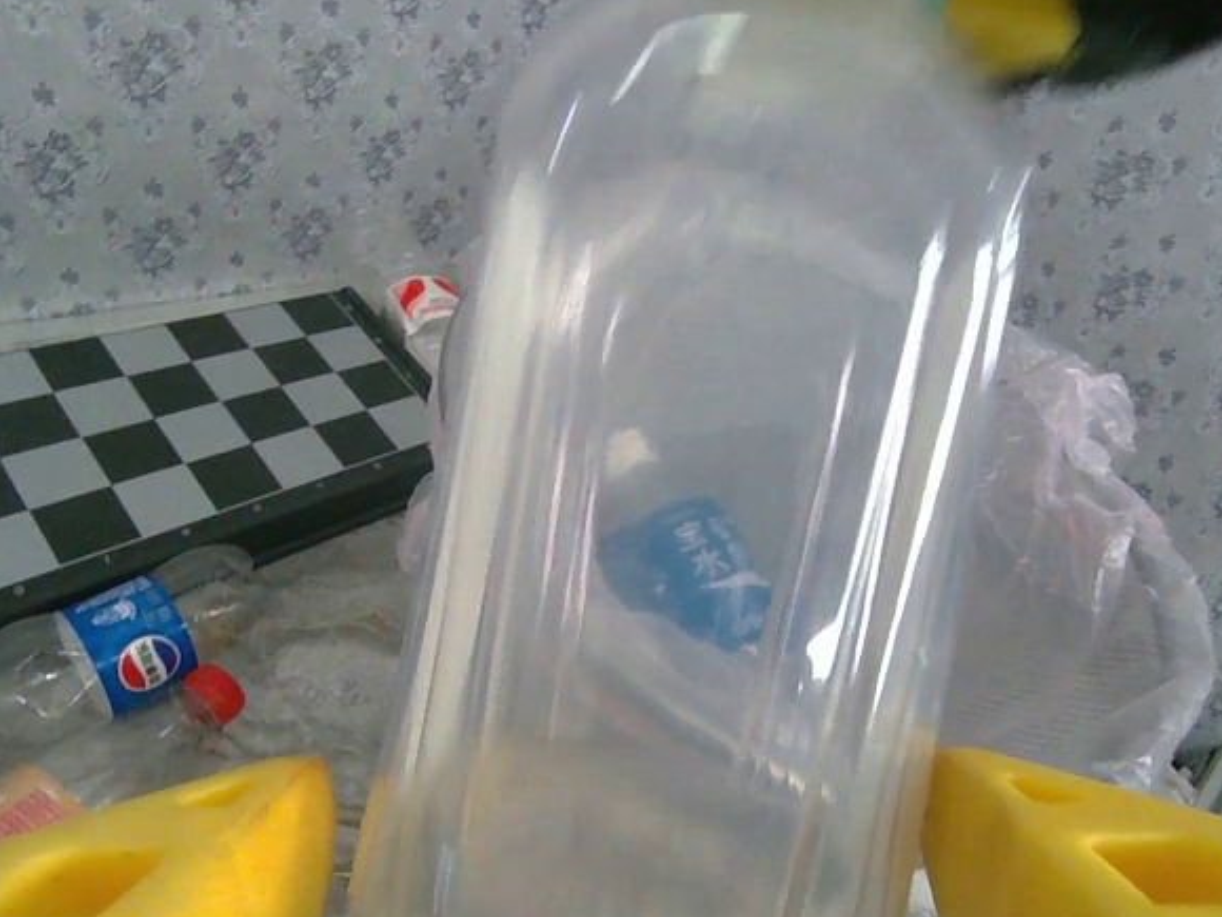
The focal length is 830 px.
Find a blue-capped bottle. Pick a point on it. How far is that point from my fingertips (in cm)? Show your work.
Where the fingertips would meet: pixel (624, 799), depth: about 9.3 cm
Blue-capped bottle: pixel (76, 667), depth: about 36.6 cm
Ahead = object depth - fingertip depth = 36.6 - 9.3 = 27.3 cm
Right of the fingertips: about -24.1 cm
Down from the fingertips: about 4.5 cm
Distance = sqrt(ahead^2 + right^2 + down^2) = sqrt(27.3^2 + (-24.1)^2 + 4.5^2) = 36.7 cm
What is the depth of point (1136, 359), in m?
0.655
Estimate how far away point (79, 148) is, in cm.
52.0
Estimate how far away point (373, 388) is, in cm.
56.5
